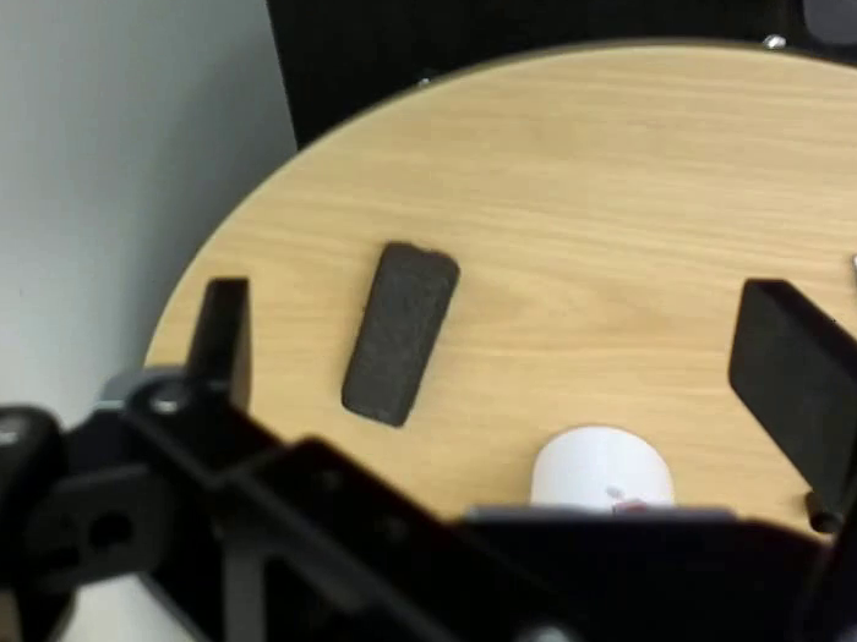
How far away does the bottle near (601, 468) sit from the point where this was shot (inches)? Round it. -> ~22 inches.
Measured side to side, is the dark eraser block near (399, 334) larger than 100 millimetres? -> No.
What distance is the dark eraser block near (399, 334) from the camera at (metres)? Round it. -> ~0.58 metres.
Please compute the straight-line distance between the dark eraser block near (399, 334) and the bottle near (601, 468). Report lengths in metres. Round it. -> ~0.15 metres.
